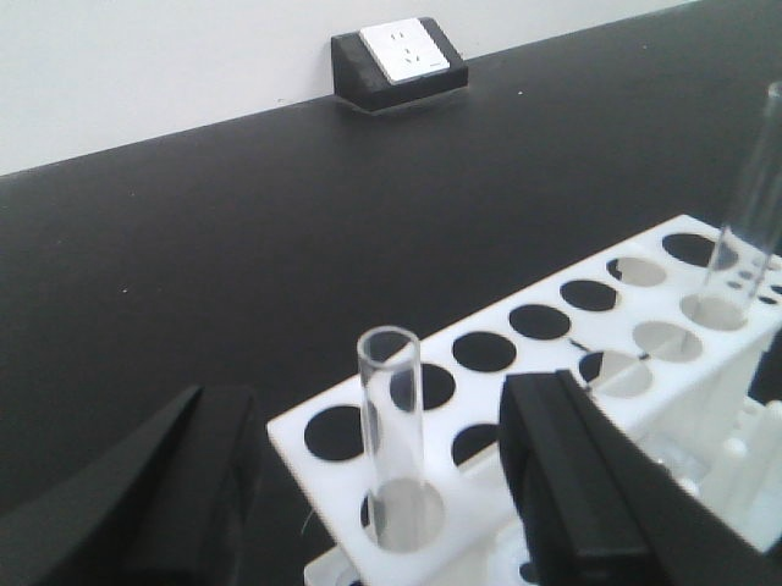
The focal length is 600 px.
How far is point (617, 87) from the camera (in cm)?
72.1
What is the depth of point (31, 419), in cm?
32.9
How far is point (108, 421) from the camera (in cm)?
32.4
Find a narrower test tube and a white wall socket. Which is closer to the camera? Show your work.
Narrower test tube: at (389, 350), depth ≈ 15.1 cm
White wall socket: at (400, 45), depth ≈ 73.0 cm
Depths: 15.1 < 73.0
Answer: narrower test tube
